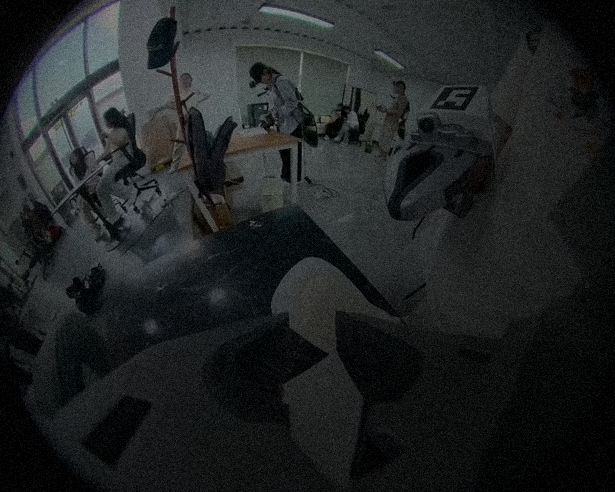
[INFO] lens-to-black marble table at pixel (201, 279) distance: 21.1 cm
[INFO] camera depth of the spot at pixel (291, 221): 31.0 cm
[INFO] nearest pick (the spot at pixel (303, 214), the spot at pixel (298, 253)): the spot at pixel (298, 253)
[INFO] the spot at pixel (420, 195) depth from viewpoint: 10.4 cm
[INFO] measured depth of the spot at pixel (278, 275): 23.0 cm
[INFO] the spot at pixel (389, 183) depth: 13.2 cm
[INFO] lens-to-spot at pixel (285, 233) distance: 28.6 cm
